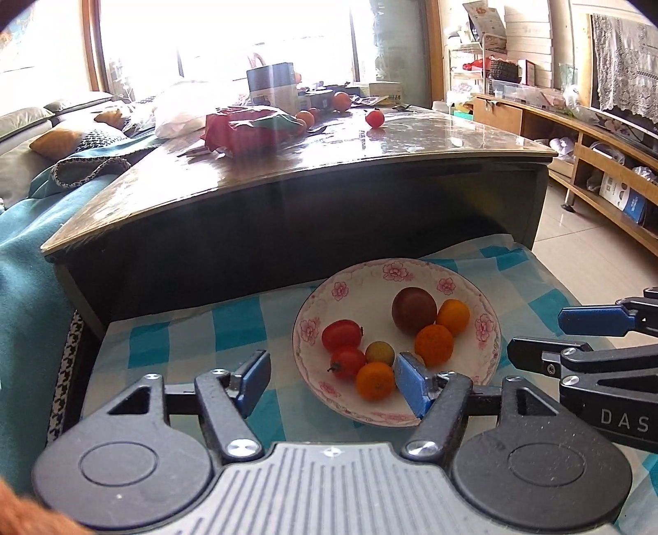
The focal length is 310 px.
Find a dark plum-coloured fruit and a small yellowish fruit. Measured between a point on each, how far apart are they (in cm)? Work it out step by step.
Dark plum-coloured fruit: at (413, 310), depth ≈ 25.2 cm
Small yellowish fruit: at (379, 353), depth ≈ 23.7 cm
Difference across the image ≈ 4.5 cm
Depth difference = 25.2 − 23.7 = 1.5 cm
Straight-line distance = √(difference across the image² + depth difference²) = √(4.5² + 1.5²) = 4.7 cm
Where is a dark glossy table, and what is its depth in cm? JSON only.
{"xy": [411, 165], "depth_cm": 26.9}
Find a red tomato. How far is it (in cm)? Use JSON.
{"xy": [375, 118], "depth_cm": 37.7}
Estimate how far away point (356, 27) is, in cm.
184.5
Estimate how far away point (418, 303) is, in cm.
25.2
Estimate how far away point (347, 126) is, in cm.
40.7
